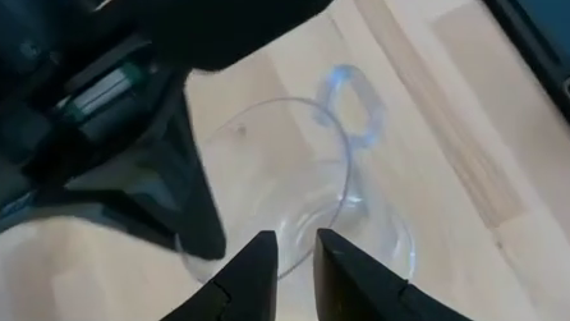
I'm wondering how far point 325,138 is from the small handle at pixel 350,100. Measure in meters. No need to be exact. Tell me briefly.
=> About 0.04 meters, straight-line.
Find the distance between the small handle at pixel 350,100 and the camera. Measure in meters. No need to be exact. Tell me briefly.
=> The camera is 0.38 meters from the small handle at pixel 350,100.
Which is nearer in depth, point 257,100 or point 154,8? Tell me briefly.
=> Point 154,8 is closest.
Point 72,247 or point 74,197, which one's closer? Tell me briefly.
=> point 74,197
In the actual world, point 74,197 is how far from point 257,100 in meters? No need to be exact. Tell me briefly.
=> Estimated: 0.28 meters.
